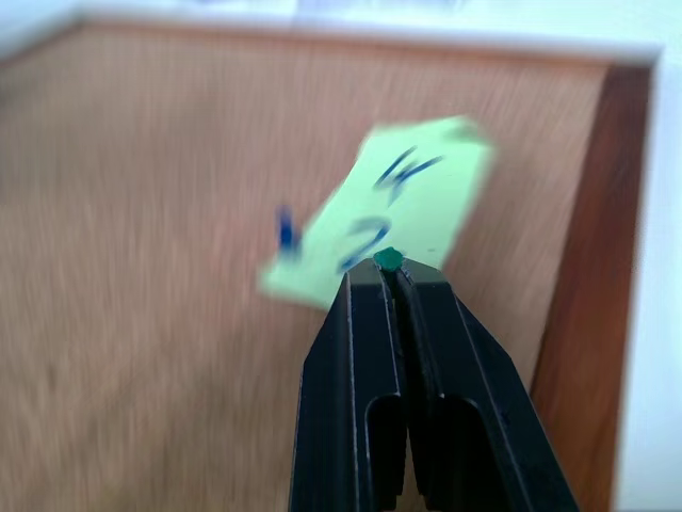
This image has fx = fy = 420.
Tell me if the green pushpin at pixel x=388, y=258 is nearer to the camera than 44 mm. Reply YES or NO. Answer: NO
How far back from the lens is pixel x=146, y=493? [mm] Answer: About 93 mm
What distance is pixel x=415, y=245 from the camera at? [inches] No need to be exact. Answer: About 5 in
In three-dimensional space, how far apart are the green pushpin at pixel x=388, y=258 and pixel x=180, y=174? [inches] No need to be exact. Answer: About 4 in
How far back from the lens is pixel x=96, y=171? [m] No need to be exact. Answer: About 0.18 m
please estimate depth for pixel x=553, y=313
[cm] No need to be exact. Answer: About 11 cm
